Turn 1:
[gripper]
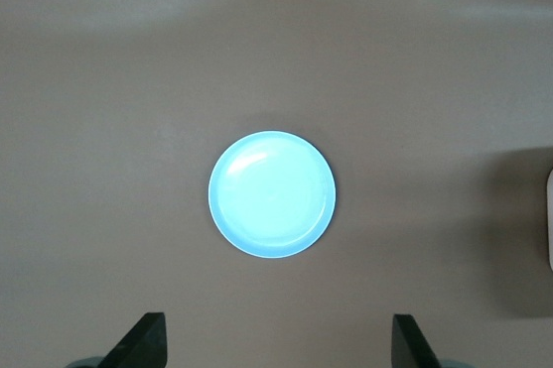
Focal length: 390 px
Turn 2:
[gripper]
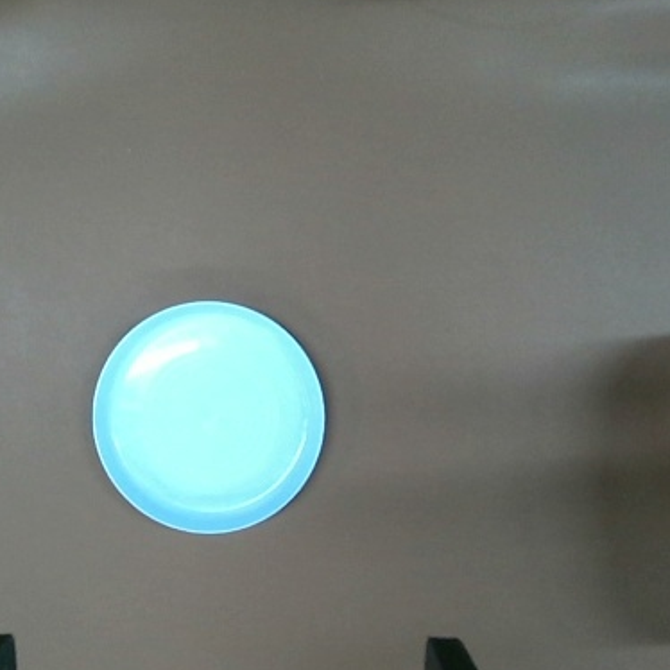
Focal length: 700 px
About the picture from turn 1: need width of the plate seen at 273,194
approx. 187 mm
